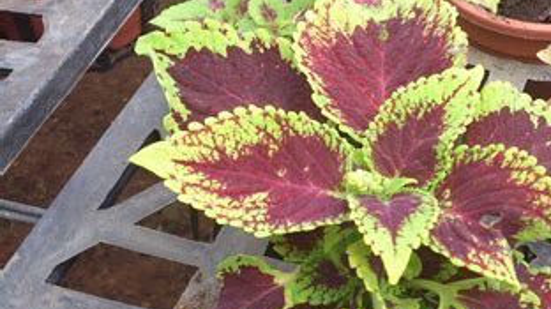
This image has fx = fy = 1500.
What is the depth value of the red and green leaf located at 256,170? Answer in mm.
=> ~616mm.
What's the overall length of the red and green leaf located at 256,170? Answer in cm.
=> ~8.5cm.
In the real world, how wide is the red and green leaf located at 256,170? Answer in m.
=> ~0.050m.
